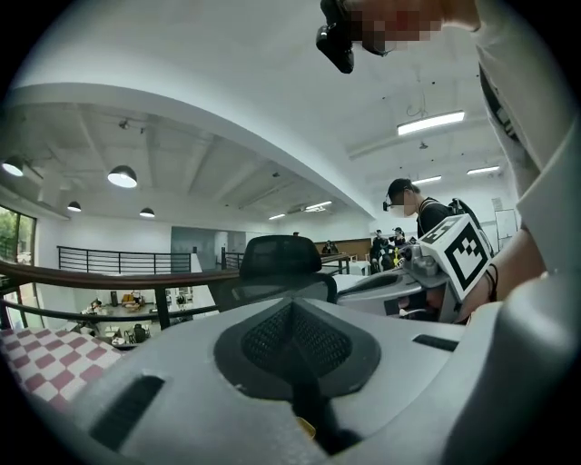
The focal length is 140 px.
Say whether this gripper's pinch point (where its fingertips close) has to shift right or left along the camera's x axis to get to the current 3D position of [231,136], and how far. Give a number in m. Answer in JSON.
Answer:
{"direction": "left", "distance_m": 0.538}

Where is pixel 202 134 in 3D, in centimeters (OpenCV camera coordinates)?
(-190.4, -209.1, 231.2)

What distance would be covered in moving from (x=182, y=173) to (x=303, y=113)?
400.6 cm

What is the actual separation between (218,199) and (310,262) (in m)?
6.31

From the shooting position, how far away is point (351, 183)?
9.878 ft

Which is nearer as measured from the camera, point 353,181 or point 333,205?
point 353,181

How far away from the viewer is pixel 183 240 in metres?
5.00

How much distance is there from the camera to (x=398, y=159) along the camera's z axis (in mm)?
3152

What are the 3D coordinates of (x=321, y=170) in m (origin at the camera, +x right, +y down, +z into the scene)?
(0.453, -0.901, 1.902)

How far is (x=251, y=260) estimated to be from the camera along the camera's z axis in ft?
1.79

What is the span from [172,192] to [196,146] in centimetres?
317.4

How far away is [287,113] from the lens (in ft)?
4.80

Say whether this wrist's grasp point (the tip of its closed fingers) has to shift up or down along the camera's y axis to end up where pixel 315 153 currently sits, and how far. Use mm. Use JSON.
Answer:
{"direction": "up", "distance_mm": 1189}

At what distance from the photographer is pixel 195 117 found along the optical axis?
29.42 inches

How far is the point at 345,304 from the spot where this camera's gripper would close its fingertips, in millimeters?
87

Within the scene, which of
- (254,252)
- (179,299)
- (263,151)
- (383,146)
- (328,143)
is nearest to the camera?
(254,252)

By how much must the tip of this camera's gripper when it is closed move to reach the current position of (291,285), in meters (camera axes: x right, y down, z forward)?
(-0.004, 0.193, 0.490)

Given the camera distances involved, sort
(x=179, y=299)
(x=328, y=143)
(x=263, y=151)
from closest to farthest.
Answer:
(x=263, y=151)
(x=328, y=143)
(x=179, y=299)

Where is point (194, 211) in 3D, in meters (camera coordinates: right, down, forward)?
(-4.118, -0.866, 5.163)

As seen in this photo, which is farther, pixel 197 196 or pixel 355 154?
pixel 197 196

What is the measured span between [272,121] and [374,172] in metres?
4.03

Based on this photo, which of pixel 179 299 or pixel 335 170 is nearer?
pixel 335 170

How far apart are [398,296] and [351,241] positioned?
6.12 metres

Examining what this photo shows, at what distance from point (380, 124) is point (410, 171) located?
100.81 inches

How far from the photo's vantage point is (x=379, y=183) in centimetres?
445.6

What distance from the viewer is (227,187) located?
4.76 m

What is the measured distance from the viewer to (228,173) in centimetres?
387.7
